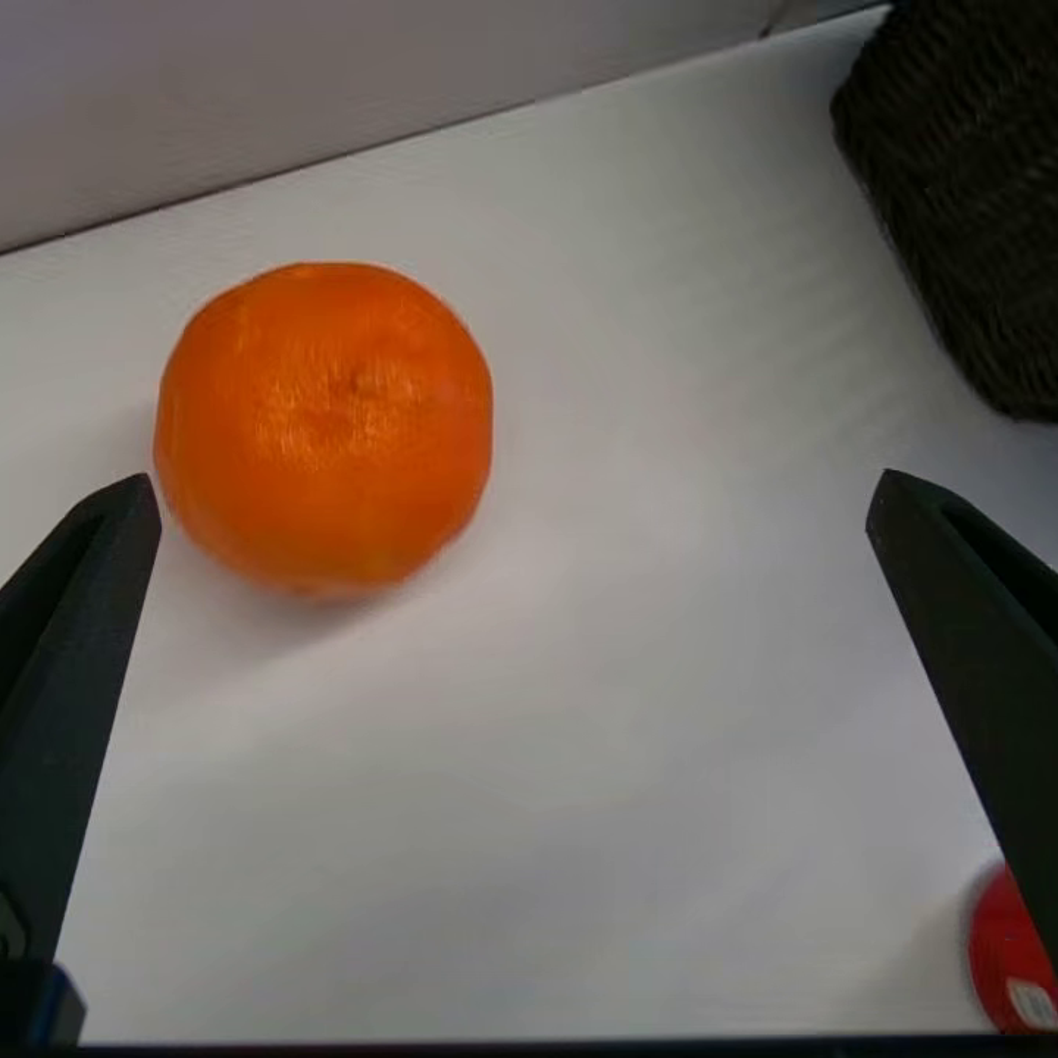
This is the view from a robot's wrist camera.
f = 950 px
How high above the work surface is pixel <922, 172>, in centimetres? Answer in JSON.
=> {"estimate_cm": 3.1}
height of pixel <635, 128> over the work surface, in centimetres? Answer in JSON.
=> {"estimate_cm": 0.0}
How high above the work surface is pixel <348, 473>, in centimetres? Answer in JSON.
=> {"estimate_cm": 6.5}
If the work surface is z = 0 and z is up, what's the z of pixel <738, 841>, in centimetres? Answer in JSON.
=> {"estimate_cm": 0.0}
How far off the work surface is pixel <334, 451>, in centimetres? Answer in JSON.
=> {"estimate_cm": 6.8}
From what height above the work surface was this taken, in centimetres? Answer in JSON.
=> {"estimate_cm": 24.4}
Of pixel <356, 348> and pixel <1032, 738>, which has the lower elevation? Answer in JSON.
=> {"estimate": "pixel <356, 348>"}
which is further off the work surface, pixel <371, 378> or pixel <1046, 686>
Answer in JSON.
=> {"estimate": "pixel <1046, 686>"}
